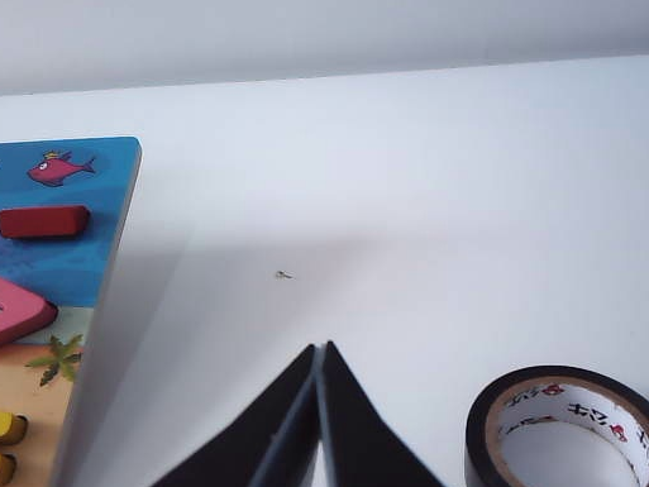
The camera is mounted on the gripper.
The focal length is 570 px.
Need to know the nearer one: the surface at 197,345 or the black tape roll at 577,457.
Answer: black tape roll at 577,457
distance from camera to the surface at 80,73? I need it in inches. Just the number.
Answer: 22.0
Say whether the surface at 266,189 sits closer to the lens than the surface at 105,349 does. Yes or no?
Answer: no
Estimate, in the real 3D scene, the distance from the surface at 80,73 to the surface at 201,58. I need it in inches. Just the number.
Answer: 4.5
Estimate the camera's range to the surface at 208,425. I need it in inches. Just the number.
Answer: 8.7
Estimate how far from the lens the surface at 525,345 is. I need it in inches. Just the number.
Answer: 9.3
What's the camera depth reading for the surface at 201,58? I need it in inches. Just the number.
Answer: 21.7
